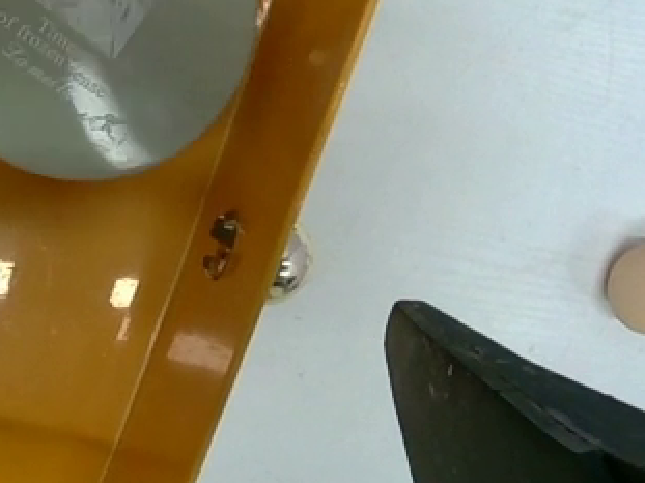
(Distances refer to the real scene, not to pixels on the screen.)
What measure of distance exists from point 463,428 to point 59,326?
0.136 m

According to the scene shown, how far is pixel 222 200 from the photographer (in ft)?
0.654

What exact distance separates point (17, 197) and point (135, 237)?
3.3cm

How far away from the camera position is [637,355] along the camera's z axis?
397 mm

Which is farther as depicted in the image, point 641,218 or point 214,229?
point 641,218

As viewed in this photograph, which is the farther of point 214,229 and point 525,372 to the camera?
point 214,229

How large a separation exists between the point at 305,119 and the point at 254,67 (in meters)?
0.055

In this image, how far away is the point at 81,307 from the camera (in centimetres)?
21.6

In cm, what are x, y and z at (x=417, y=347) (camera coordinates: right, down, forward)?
(1.5, 1.7, 13.6)

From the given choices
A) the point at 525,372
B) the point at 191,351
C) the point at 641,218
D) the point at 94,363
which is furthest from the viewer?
the point at 641,218

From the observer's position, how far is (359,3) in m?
0.144

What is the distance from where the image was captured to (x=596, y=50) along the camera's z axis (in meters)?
0.345

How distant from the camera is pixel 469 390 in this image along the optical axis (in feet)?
0.372

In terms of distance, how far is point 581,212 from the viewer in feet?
1.201

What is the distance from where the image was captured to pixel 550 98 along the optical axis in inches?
13.61

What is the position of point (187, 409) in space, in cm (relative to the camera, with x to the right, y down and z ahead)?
(-3.0, 3.7, 17.7)

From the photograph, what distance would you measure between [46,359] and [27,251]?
3.2cm

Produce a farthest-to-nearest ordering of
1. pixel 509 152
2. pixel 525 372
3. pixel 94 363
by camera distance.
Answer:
1. pixel 509 152
2. pixel 94 363
3. pixel 525 372

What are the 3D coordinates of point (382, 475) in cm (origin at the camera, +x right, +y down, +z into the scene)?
(2.6, 10.7, 38.2)

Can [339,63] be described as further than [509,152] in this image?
No

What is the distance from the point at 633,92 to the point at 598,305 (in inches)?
3.70

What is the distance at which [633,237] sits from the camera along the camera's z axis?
37.7cm

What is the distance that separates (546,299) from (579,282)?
0.016 metres
